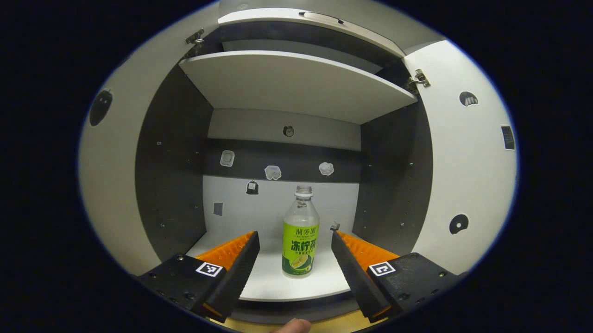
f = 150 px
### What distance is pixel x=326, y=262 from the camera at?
About 0.288 metres

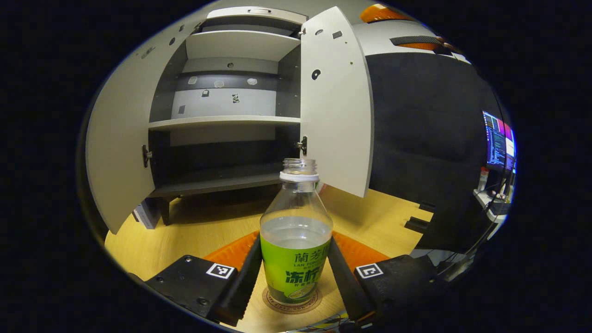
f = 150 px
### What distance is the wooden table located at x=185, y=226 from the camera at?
About 0.345 metres

